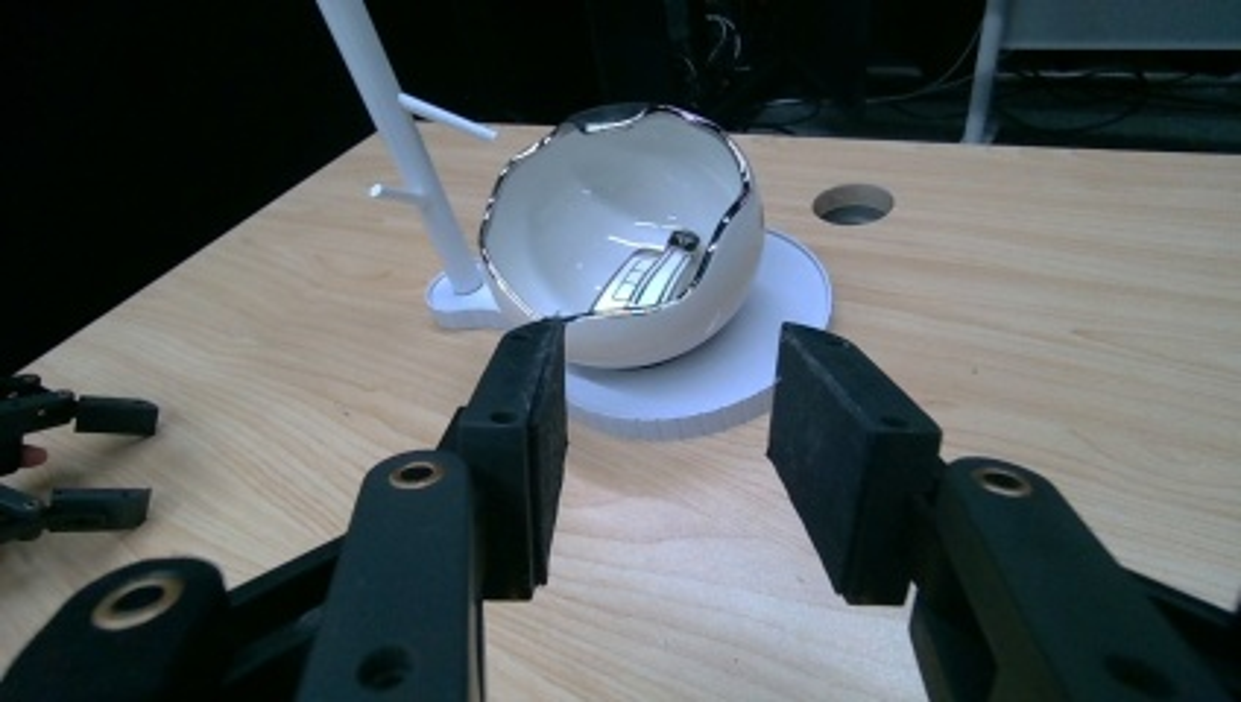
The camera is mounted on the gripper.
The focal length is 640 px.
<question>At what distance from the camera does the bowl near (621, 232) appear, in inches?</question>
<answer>14.0 inches</answer>
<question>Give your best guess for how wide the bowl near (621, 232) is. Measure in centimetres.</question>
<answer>13.5 centimetres</answer>
